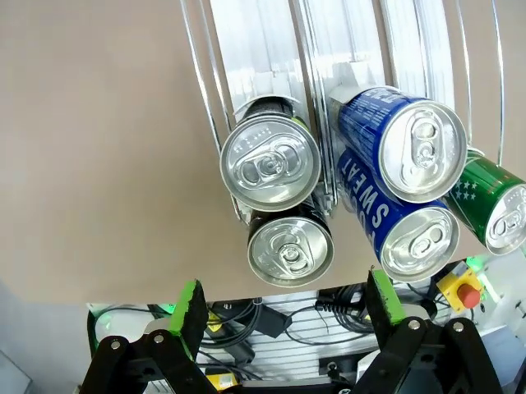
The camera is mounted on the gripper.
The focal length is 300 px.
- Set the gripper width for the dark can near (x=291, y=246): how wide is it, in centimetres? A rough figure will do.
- around 5 cm
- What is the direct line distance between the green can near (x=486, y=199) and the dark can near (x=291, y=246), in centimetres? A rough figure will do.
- around 13 cm
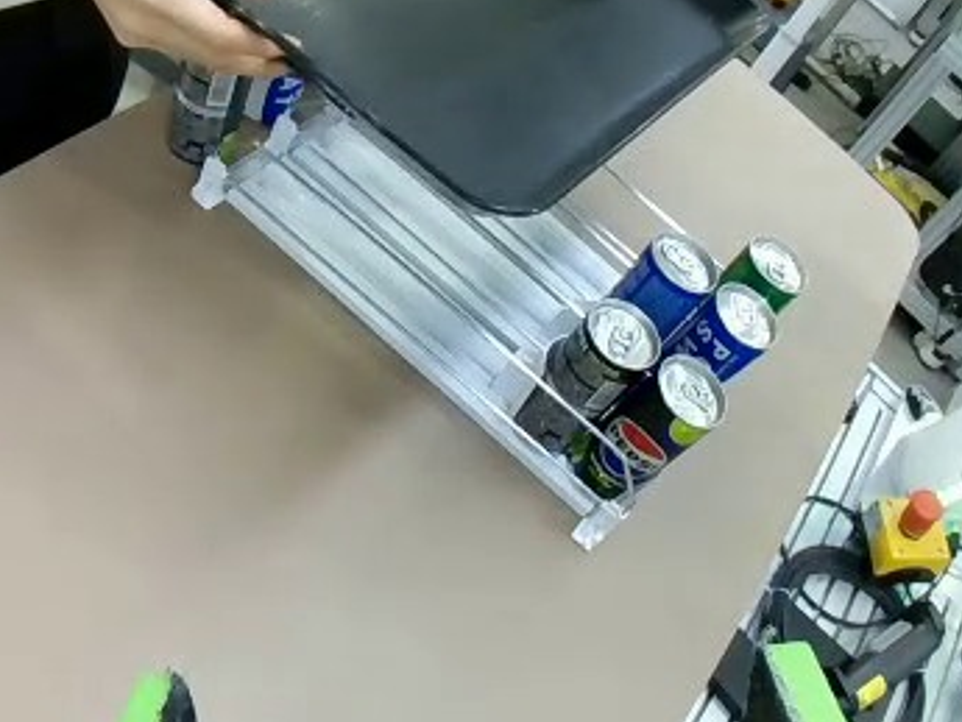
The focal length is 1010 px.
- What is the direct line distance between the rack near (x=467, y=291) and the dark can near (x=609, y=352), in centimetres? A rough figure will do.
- around 17 cm
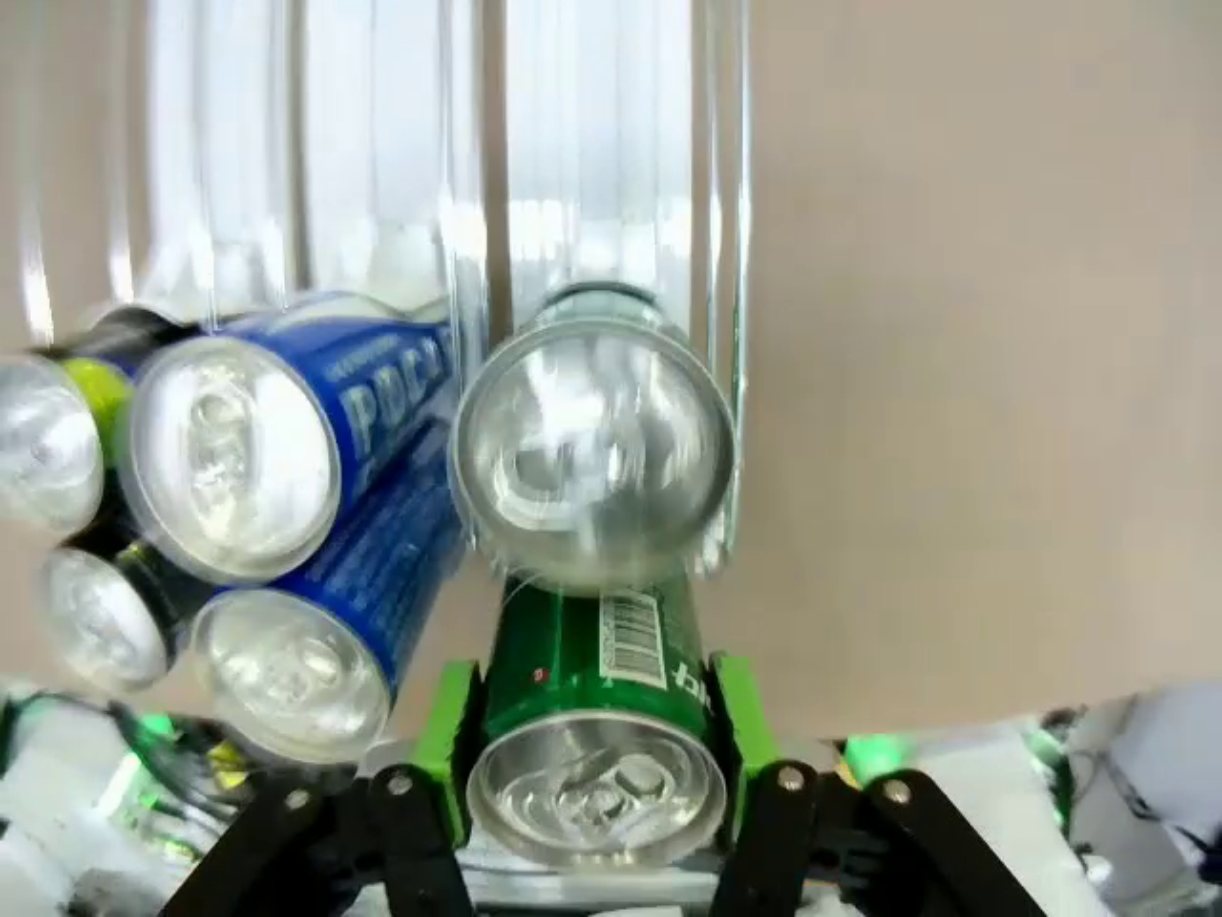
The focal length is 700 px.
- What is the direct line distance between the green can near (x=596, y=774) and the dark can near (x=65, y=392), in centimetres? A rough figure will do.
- around 15 cm
